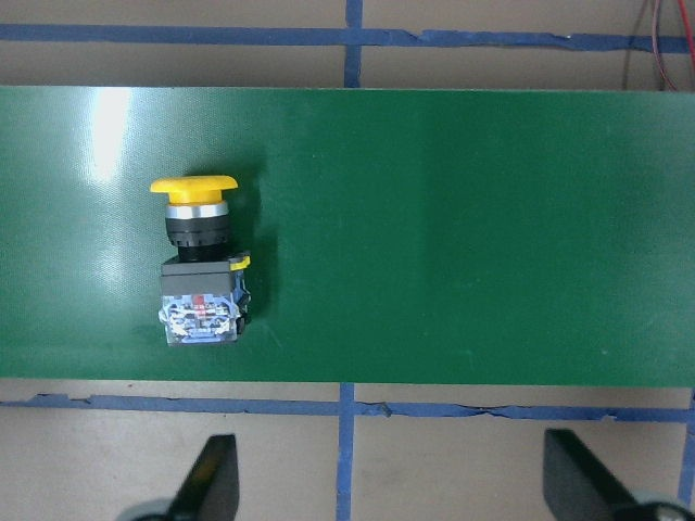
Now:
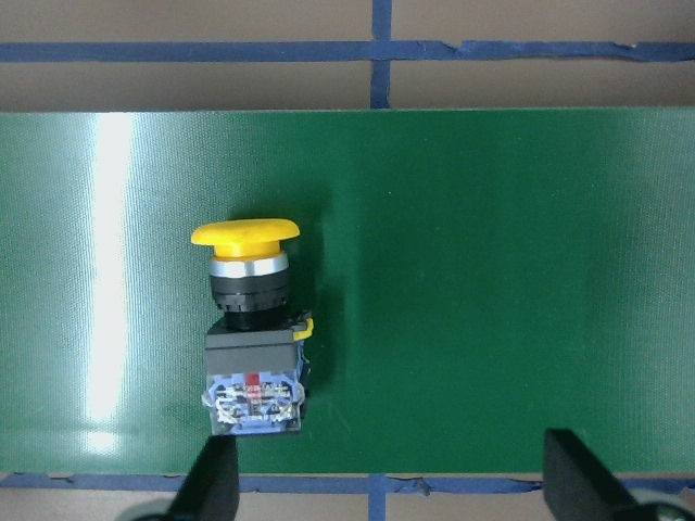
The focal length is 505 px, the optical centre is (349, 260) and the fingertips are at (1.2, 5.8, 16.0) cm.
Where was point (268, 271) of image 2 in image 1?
[211, 215]
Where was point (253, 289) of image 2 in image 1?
[198, 228]
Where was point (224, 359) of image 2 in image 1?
[175, 284]
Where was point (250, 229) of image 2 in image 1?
[194, 180]
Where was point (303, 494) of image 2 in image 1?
[284, 415]
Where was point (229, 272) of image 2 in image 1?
[180, 215]
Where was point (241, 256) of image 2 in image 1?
[189, 202]
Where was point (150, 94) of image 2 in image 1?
[149, 70]
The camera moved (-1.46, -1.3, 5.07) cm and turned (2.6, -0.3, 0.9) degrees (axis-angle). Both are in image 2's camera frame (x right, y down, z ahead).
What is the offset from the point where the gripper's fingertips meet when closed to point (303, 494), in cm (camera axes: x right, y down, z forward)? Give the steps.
In image 1: (284, 415)
Lens distortion: small
With the camera's turn undone = (284, 415) rotated by (-2.6, 0.3, -0.9) degrees = (288, 441)
Parallax in y = 441 - 494 = -53 px
Pixels from centre = 441 - 260 = 181 px
Depth = (focal length * move down - pixels from centre * move ahead) / parallax = (505 * (-1.3) - 181 * 5.07) / (-53) = (-656.5 - 917.67) / (-53) = -1574.17 / (-53) = 29.7 cm
Right of the camera = (x - centre x) * depth / focal length = (303 - 349) * 29.7 / 505 = -2.7 cm
Down from the camera = (y - centre y) * depth / focal length = (494 - 260) * 29.7 / 505 = 13.8 cm
From the fingertips = (right, down, depth) - fingertips = (-2.7, 13.8, 29.7) - (1.2, 5.8, 16.0) = (-3.9, 8.0, 13.7) cm
If I closed now, would that point be between the fingertips? no
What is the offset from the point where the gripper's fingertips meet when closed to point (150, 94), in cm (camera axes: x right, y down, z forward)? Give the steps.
In image 1: (149, 70)
Lens distortion: small
With the camera's turn undone = (149, 70) rotated by (-2.6, 0.3, -0.9) degrees = (152, 99)
Parallax in y = 99 - 94 = 5 px, too small to triangulate
Depth ≈ 26.7 cm
Right of the camera = (x - centre x) * depth / focal length = (150 - 349) * 26.7 / 505 = -10.5 cm
Down from the camera = (y - centre y) * depth / focal length = (94 - 260) * 26.7 / 505 = -8.8 cm
From the fingertips = (right, down, depth) - fingertips = (-10.5, -8.8, 26.7) - (1.2, 5.8, 16.0) = (-11.7, -14.6, 10.7) cm
If I closed now, would that point be between the fingertips? no
